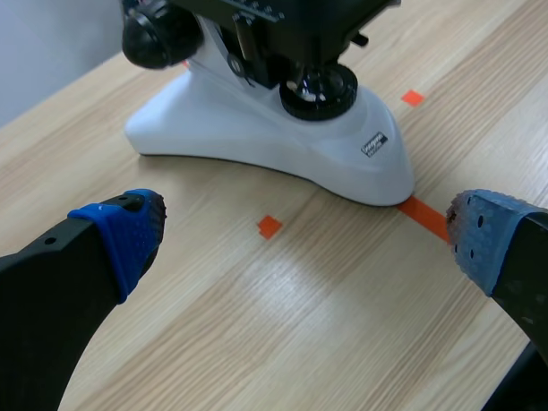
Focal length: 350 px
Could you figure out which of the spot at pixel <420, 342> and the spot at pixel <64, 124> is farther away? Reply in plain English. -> the spot at pixel <64, 124>
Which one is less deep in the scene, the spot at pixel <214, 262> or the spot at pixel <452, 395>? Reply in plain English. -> The nearer one is the spot at pixel <452, 395>.
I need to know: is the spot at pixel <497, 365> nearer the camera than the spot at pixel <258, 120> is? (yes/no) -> yes
